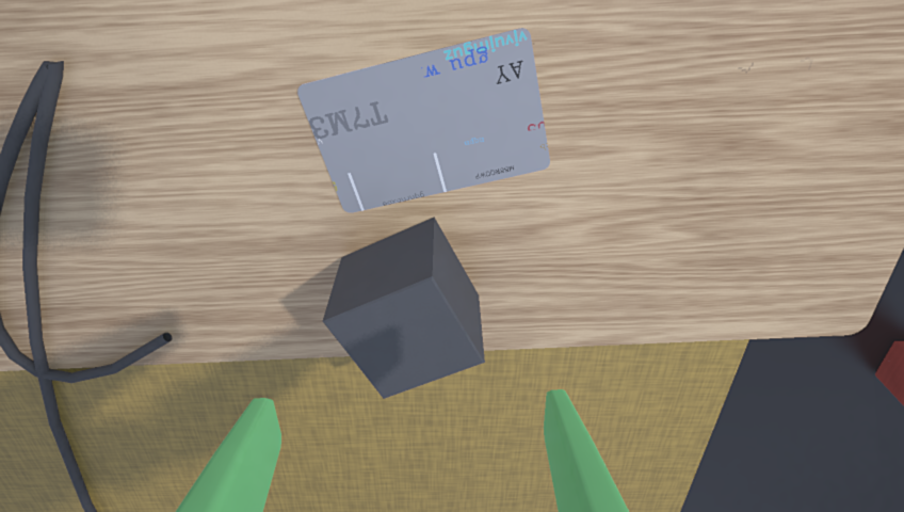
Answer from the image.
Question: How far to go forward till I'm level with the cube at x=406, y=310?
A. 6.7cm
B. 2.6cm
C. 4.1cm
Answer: A

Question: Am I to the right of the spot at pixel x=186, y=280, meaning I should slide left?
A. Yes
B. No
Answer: A

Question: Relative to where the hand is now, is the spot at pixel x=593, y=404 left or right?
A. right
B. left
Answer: A

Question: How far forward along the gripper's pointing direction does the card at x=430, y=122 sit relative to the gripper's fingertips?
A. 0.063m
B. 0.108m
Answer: B

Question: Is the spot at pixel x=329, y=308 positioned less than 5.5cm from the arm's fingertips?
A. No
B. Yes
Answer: A

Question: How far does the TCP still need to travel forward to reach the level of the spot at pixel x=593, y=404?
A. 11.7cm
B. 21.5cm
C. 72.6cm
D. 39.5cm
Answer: A

